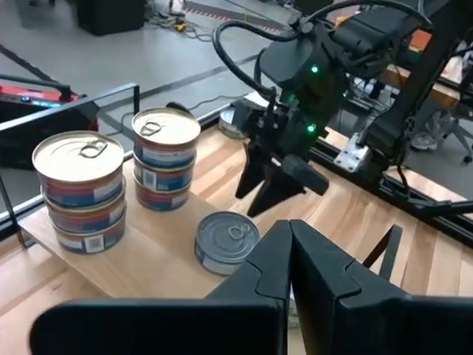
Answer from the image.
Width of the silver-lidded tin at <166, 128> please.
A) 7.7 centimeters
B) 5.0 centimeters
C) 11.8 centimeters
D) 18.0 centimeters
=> A
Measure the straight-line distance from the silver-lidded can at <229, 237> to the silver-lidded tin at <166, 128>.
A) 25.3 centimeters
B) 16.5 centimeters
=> B
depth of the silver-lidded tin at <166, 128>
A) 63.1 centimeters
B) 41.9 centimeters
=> B
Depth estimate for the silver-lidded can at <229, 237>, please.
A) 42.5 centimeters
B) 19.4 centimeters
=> A
